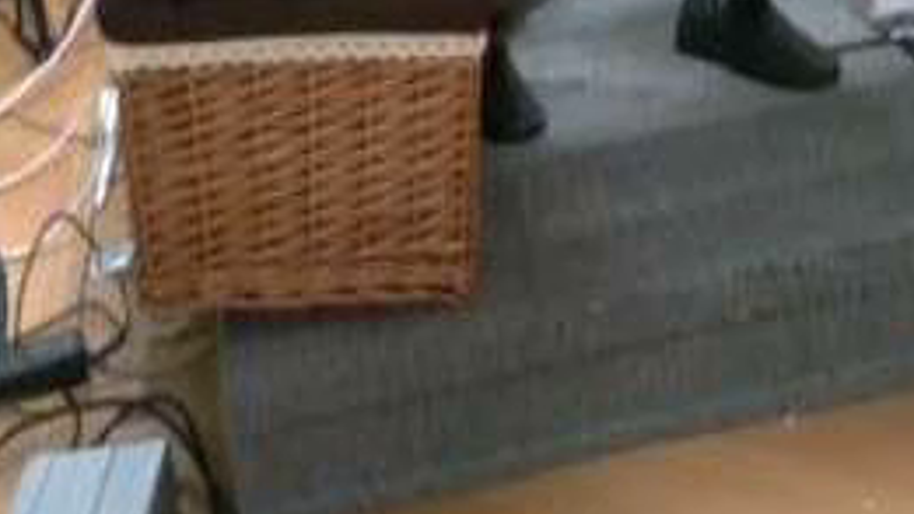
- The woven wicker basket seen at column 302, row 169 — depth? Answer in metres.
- around 0.937 metres
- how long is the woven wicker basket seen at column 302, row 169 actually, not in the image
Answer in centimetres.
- around 28.8 centimetres
